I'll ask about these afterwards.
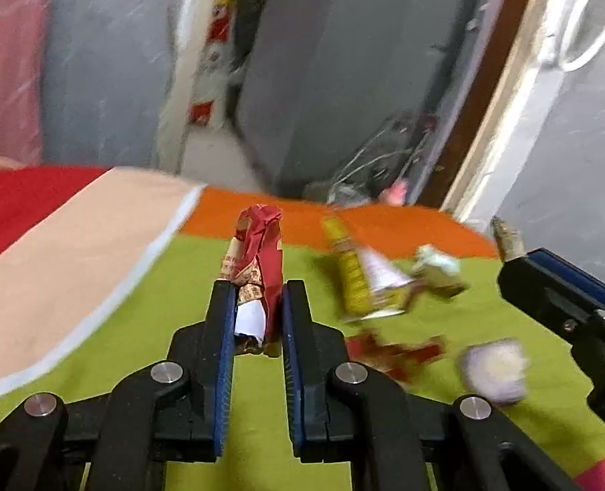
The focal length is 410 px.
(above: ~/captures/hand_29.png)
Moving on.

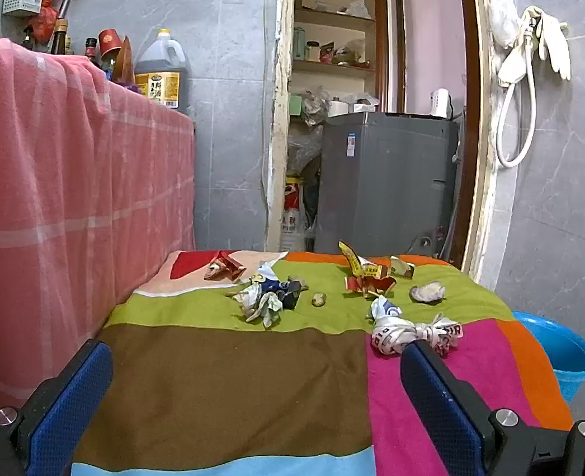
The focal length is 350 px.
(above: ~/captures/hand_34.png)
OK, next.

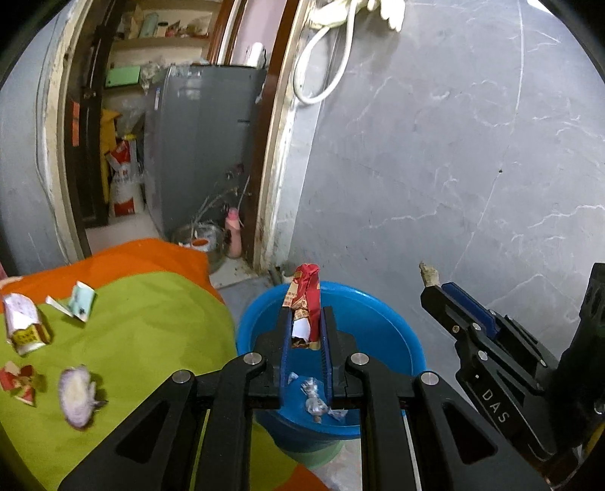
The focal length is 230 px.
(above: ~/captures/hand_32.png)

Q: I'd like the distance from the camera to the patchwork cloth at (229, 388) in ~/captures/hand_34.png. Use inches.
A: The depth is 9.4 in.
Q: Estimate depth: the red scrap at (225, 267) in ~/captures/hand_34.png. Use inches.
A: About 17.2 in.
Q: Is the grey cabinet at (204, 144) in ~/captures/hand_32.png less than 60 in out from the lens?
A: Yes
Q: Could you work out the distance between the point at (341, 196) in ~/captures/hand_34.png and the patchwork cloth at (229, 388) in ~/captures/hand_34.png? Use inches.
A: I get 51.6 in.
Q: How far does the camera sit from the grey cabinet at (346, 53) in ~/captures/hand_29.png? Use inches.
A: Estimated at 39.5 in.
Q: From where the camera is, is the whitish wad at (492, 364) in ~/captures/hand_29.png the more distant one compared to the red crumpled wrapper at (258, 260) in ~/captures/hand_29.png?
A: Yes
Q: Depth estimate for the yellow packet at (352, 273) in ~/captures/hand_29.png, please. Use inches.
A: It's about 9.8 in away.
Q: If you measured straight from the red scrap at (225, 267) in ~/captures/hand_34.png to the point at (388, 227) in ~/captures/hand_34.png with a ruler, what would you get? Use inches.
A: Looks like 42.6 in.
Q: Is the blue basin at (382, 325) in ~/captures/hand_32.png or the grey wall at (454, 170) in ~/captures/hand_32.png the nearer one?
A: Looks like the blue basin.
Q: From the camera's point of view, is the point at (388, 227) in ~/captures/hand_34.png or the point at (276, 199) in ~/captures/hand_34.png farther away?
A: I think the point at (388, 227) in ~/captures/hand_34.png.
